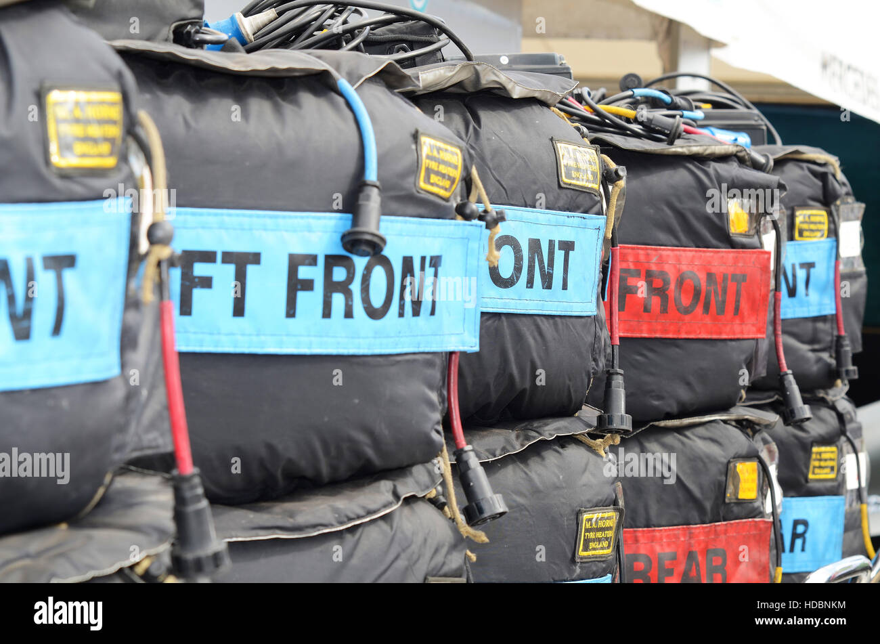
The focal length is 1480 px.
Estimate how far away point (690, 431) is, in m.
2.041
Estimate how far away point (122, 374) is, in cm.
116.3
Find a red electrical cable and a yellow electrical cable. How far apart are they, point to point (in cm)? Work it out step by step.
Red electrical cable: at (175, 390), depth ≈ 116.9 cm
Yellow electrical cable: at (614, 110), depth ≈ 204.6 cm
Gap across the image ≈ 56.9 cm
Depth gap = 204.6 − 116.9 = 87.7 cm
Total distance = √(gap across the image² + depth gap²) = √(56.9² + 87.7²) = 104.5 cm
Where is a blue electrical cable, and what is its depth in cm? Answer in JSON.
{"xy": [363, 128], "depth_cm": 131.9}
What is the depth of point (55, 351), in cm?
112.4
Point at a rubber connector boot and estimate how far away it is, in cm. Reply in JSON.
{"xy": [195, 532], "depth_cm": 114.5}
